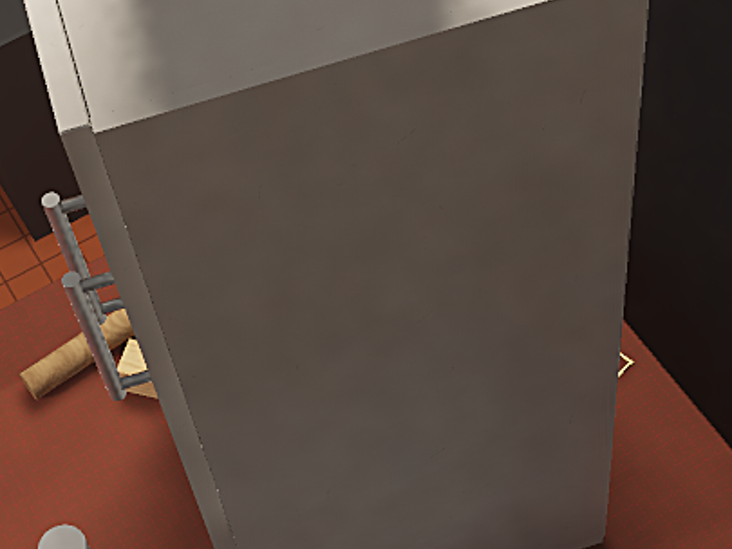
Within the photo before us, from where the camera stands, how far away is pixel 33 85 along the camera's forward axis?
2.18 m

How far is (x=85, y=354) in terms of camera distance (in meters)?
1.39

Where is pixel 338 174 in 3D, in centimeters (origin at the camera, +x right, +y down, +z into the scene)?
(-1.3, -4.8, 82.9)

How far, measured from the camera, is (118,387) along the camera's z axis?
1.10 meters

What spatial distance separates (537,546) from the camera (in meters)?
1.25

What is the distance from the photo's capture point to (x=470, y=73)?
0.80 metres

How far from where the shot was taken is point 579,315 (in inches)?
39.55

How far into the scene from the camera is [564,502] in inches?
47.55

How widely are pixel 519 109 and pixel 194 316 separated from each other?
0.650 ft

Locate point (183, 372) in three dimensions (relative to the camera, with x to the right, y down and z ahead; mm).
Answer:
(-98, 53, 929)

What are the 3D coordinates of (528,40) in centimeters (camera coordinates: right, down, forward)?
(7.3, -10.6, 79.2)

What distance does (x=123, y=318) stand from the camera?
139.6 cm

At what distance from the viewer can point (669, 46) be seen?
126.8 cm
